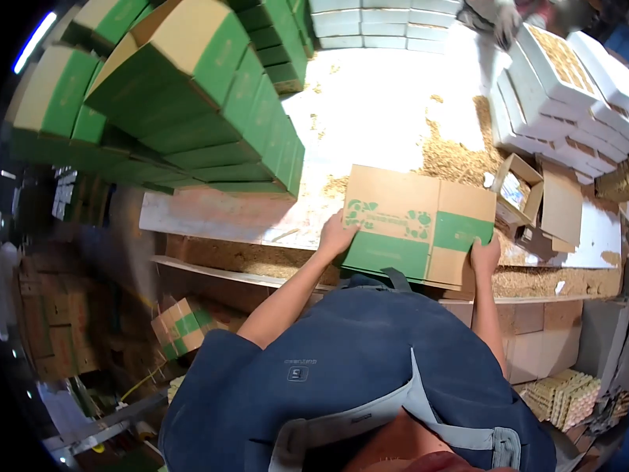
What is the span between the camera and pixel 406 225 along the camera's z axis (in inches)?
23.25

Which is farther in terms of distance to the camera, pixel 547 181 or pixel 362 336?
pixel 547 181

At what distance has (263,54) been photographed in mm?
577

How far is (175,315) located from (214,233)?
66.6cm

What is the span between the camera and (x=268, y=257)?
3.057 ft

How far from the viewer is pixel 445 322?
25.2cm

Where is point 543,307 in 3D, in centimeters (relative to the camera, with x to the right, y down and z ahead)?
(143.1, 47.7, 95.9)

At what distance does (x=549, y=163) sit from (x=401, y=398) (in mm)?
873

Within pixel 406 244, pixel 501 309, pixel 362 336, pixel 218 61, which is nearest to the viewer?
pixel 362 336

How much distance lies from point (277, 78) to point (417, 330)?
861 mm

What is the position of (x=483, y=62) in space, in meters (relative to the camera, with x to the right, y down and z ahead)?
(0.715, -0.782, 0.657)

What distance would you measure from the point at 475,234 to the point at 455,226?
0.067 metres

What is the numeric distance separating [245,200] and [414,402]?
78.0cm

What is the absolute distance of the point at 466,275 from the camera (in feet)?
1.771

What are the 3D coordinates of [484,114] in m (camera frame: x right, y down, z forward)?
(0.595, -0.445, 0.626)

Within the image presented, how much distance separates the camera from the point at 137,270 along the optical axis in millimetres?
1748

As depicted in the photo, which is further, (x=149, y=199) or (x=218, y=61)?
(x=149, y=199)

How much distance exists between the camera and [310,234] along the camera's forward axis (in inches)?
29.49

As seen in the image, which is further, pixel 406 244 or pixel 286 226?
pixel 406 244

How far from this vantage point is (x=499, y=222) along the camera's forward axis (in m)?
0.629

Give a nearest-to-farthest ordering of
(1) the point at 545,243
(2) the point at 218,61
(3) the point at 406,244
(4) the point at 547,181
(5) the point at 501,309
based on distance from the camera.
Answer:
1. (2) the point at 218,61
2. (4) the point at 547,181
3. (1) the point at 545,243
4. (3) the point at 406,244
5. (5) the point at 501,309

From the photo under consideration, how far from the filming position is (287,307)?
42.7 centimetres

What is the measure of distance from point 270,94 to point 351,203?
13.68 inches
